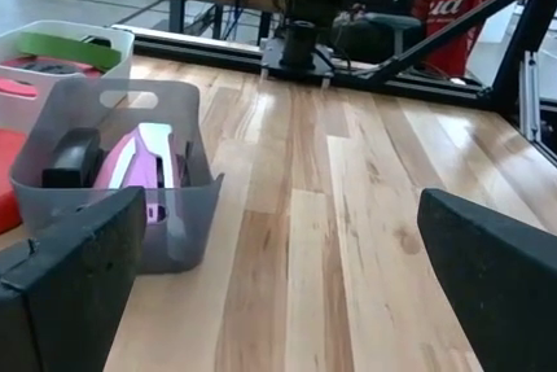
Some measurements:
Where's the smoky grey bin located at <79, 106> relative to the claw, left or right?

Left

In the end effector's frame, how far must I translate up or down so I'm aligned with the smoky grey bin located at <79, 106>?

5.1 cm down

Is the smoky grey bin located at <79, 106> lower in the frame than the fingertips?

No

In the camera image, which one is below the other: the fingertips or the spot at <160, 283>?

The spot at <160, 283>

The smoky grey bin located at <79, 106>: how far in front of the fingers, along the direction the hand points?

29.8 cm

